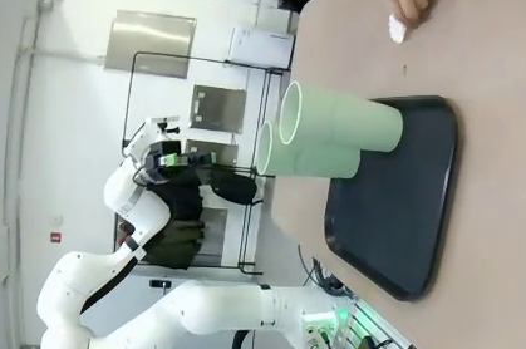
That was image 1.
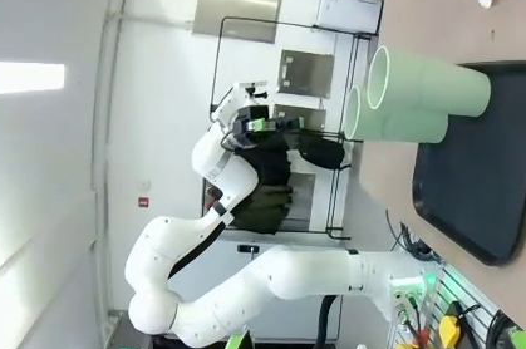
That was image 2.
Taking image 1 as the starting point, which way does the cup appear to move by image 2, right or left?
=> Right
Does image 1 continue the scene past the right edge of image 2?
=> Yes
